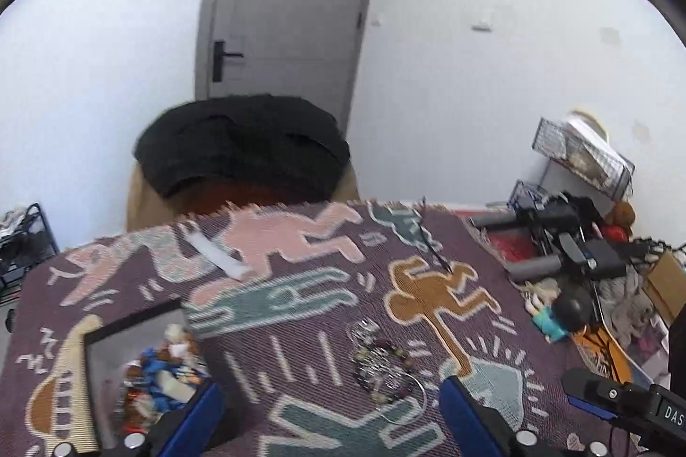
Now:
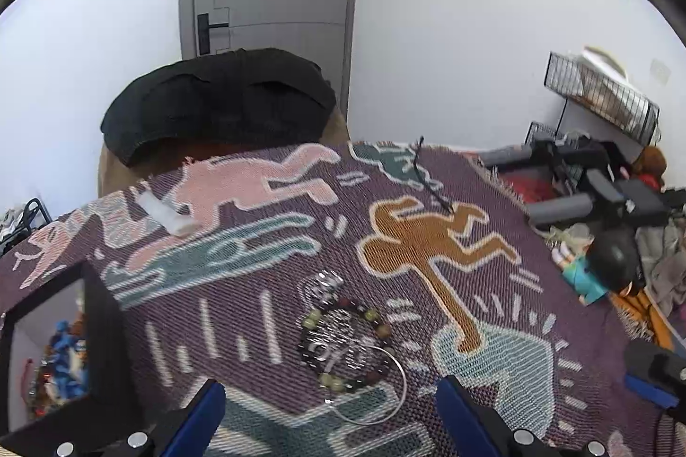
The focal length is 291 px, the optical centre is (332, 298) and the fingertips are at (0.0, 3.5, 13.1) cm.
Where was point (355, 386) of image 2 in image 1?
[393, 400]
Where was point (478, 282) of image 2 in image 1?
[469, 328]
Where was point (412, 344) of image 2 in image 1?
[426, 372]
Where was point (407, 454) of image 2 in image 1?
[429, 443]
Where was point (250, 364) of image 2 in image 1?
[320, 385]
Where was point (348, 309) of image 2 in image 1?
[384, 347]
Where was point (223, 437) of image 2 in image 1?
[306, 437]
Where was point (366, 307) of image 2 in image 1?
[396, 346]
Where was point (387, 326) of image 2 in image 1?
[410, 359]
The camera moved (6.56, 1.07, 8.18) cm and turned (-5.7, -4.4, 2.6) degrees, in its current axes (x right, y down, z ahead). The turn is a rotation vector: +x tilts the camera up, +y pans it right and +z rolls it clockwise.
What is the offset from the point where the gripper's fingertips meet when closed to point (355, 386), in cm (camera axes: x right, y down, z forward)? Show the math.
In image 1: (393, 400)
Lens distortion: too large to triangulate
Depth: about 17.2 cm
Right of the camera: about 1.4 cm
Down from the camera: about 5.4 cm
From the fingertips = (right, down, depth) - fingertips = (1.4, 5.4, 17.2) - (0.0, 3.5, 13.1) = (1.4, 1.9, 4.1) cm
Would the fingertips close on that exact spot? no
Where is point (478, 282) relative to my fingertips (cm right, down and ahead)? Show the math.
In image 1: (469, 328)
Lens distortion: too large to triangulate
Depth: about 23.8 cm
Right of the camera: about 13.1 cm
Down from the camera: about -1.4 cm
From the fingertips = (right, down, depth) - fingertips = (13.1, -1.4, 23.8) - (0.0, 3.5, 13.1) = (13.1, -4.9, 10.7) cm
Would the fingertips close on that exact spot? no
